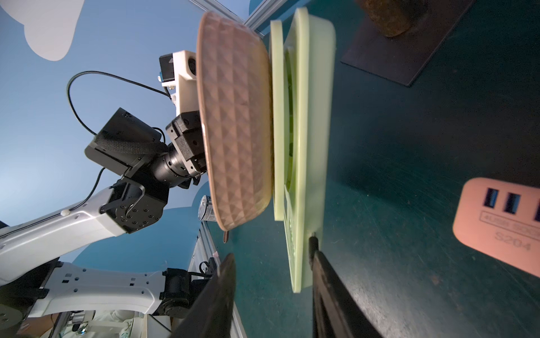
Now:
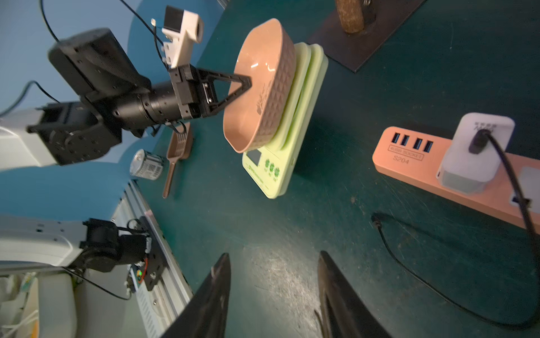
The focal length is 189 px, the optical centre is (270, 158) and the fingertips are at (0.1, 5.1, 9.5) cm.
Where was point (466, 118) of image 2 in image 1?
out of view
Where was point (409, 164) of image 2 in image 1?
[532, 250]
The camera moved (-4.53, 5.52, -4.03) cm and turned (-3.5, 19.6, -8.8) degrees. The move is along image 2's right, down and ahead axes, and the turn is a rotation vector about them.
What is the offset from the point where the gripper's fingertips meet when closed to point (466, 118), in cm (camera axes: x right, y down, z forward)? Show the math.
Match in image 1: out of view, so can't triangulate
Depth ≈ 15.4 cm
Right of the camera ≈ 16.0 cm
Down from the camera ≈ -3.0 cm
From the fingertips = (right, down, depth) - fingertips = (16.0, -3.0, 15.4) - (0.1, 5.1, 9.5) = (15.9, -8.1, 5.9) cm
Between the fingers? no
